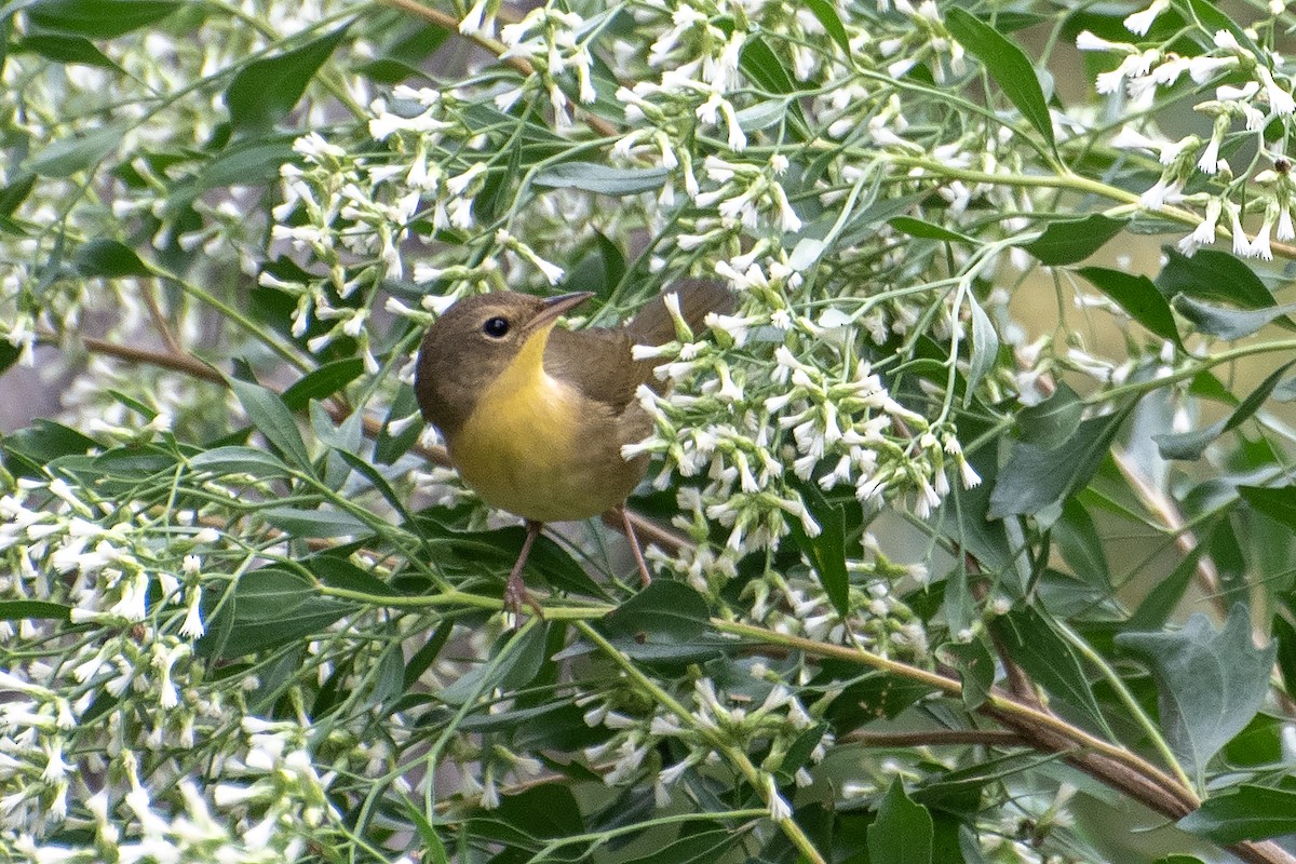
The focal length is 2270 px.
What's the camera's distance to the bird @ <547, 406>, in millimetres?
roughly 496 mm

